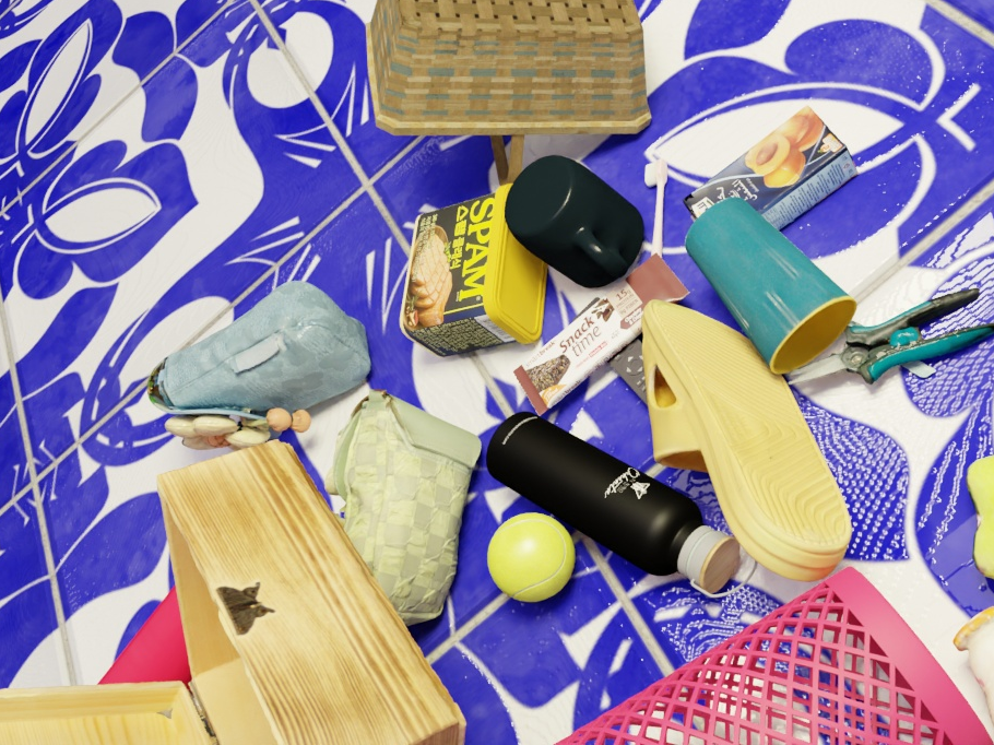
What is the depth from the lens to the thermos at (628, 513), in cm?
73.7
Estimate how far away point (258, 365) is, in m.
0.868
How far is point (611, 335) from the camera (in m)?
0.817
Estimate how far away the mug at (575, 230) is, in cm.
83.5
